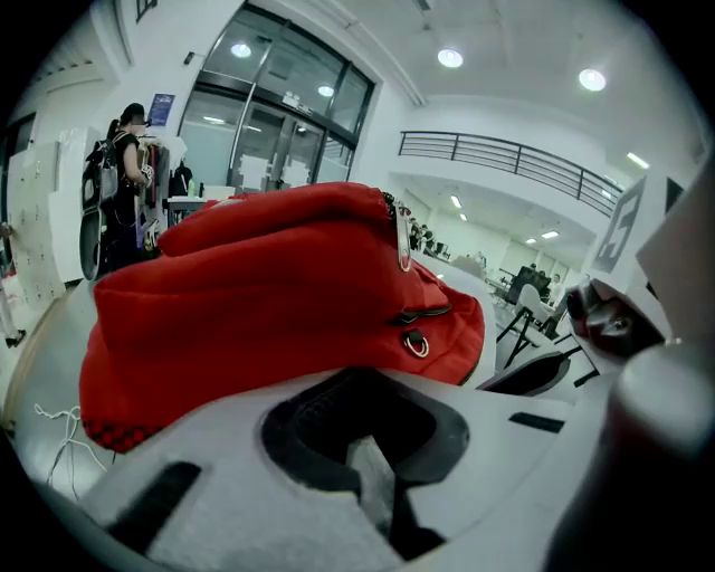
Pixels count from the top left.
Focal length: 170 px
Which is nearer to us in this shot, the point at x=496, y=193 or the point at x=489, y=330?
the point at x=489, y=330

Where along the depth axis is the point at x=476, y=321, counting from the camera? Measure in feet.
0.7 feet

Depth-wise, which is further back, the point at x=316, y=137 or the point at x=275, y=149?
the point at x=316, y=137

